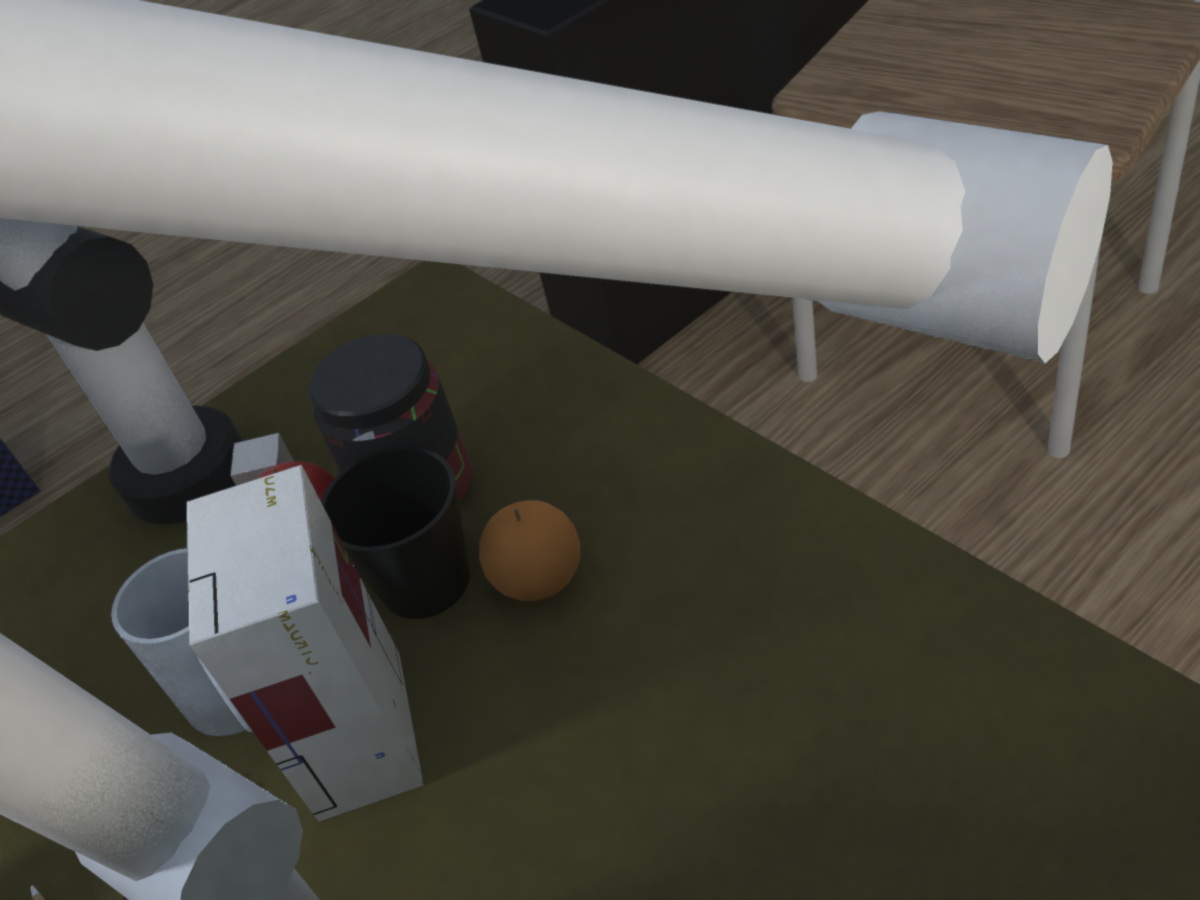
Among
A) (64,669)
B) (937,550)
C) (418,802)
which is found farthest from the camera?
(64,669)

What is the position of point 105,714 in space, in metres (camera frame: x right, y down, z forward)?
(-0.160, 0.085, 0.376)

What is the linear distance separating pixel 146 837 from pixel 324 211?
260 millimetres

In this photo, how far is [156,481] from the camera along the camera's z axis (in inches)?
31.95

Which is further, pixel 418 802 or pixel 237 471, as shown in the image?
pixel 237 471

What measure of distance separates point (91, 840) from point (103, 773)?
0.028 m

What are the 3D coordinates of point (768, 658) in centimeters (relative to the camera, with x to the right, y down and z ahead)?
(9.6, 11.8, 66.3)

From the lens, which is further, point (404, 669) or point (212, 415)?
point (212, 415)

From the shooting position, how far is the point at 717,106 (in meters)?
0.272

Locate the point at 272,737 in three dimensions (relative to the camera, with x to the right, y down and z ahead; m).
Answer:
(-0.163, 0.143, 0.581)

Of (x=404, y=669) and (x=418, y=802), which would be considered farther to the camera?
(x=404, y=669)

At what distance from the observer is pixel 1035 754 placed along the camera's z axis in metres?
0.594

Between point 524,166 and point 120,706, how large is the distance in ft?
1.968

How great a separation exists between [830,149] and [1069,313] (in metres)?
0.090

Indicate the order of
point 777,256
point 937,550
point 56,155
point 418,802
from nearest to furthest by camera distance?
1. point 56,155
2. point 777,256
3. point 418,802
4. point 937,550

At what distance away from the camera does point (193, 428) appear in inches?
32.25

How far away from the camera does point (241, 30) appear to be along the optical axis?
22.1 cm

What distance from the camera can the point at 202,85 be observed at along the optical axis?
0.212 m

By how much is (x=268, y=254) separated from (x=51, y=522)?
5.019 ft

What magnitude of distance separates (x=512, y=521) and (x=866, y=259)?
17.20 inches

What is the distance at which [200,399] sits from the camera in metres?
2.010

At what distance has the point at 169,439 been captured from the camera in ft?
2.631

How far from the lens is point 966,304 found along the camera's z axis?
296 mm
